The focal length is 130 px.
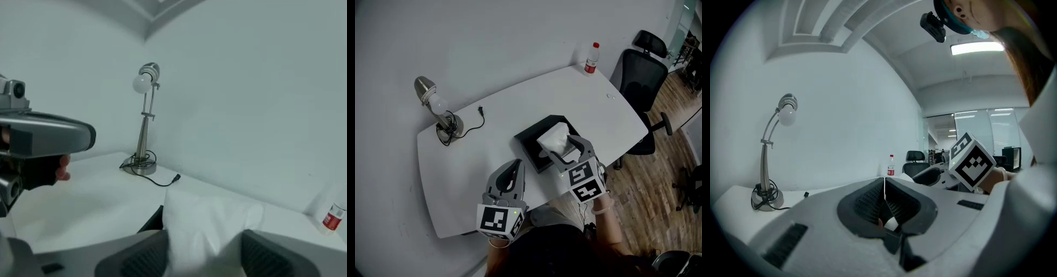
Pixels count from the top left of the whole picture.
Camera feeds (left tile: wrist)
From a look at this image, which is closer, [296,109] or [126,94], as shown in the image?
[296,109]

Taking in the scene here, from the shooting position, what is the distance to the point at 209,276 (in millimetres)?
59

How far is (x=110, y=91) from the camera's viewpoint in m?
0.695

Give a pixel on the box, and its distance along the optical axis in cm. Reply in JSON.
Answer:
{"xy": [151, 220], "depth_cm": 16.8}

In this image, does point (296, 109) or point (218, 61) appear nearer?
point (296, 109)

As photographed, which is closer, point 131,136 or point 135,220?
point 135,220

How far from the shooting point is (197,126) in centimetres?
59.2

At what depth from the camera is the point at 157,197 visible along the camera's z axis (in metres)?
0.399

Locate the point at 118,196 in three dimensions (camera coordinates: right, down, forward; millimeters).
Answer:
(-178, 172, 378)

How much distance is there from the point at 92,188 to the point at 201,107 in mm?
533

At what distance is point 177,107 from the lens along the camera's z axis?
64.7 centimetres

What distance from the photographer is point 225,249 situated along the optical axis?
0.215 ft

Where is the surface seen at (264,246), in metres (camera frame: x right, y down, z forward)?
(0.047, 0.056, 0.042)

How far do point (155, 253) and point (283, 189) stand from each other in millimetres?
585

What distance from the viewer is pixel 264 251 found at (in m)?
0.041

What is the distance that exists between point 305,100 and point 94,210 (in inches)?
31.45

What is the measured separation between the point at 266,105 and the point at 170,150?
1.608 feet

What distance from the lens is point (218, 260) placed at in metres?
0.063

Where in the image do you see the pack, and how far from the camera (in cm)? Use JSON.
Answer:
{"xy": [203, 224], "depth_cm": 8.1}
